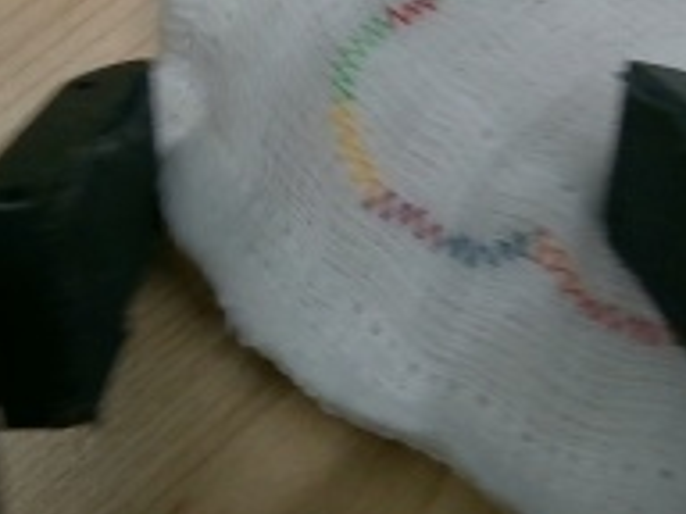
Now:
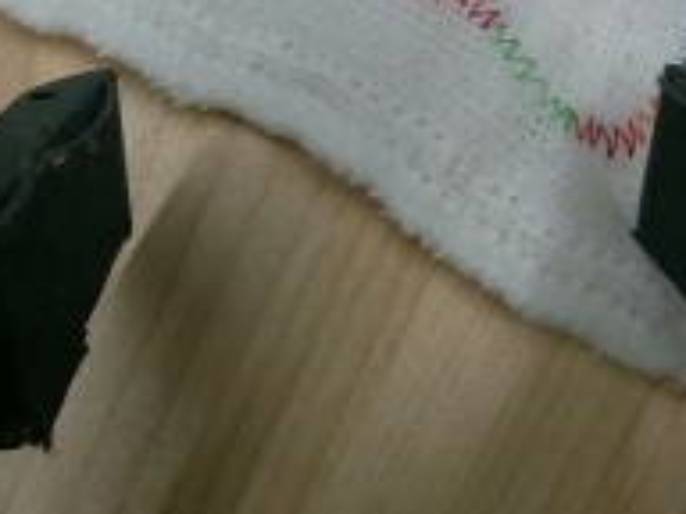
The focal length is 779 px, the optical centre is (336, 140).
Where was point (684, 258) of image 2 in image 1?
on the gripper
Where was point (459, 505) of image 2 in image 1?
out of view
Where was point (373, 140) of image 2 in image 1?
out of view
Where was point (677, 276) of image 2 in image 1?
on the gripper
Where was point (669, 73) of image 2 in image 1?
on the gripper
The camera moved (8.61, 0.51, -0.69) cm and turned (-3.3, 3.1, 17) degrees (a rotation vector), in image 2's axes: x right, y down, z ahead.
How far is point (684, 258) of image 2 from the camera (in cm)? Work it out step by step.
In image 1: it moves with the camera, so can't triangulate
Depth by eye ≈ 9.0 cm
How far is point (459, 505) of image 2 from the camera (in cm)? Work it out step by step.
In image 1: out of view, so can't triangulate
Depth by eye ≈ 9.8 cm
